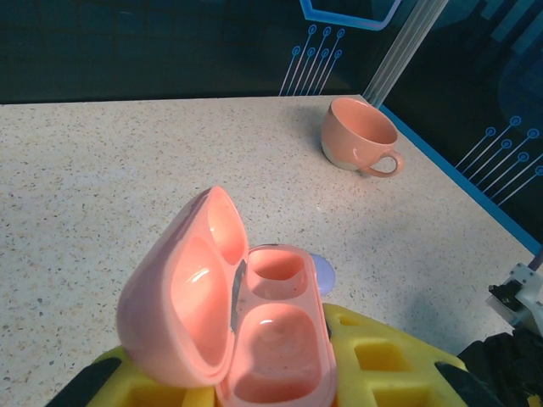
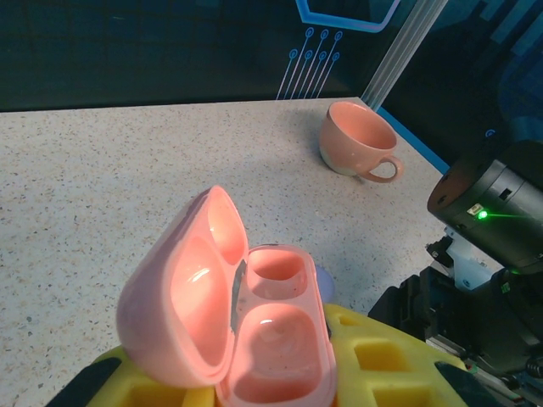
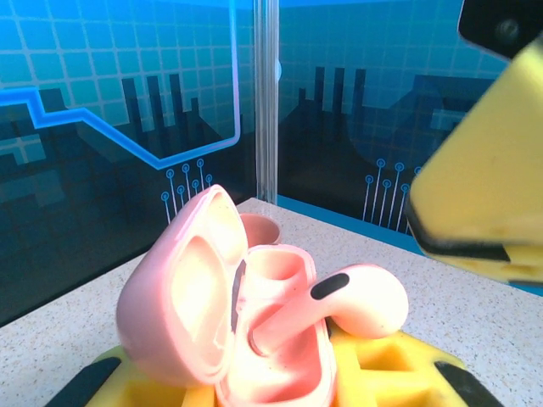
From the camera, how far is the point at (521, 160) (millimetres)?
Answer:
~61 mm.
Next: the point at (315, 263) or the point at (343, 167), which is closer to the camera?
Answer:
The point at (315, 263).
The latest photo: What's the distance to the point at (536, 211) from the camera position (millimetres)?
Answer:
~59 mm.
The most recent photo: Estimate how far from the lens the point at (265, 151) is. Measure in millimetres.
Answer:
~780 mm.
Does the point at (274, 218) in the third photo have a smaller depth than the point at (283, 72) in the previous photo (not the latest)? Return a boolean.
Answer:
False
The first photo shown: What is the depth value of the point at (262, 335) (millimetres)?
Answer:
~72 mm.
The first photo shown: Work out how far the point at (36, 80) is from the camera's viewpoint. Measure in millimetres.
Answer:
~395 mm.
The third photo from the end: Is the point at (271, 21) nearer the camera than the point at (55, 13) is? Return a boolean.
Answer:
False
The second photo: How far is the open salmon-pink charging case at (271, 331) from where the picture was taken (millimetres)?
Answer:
~72 mm.
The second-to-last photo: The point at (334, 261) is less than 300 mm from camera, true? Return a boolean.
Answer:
False
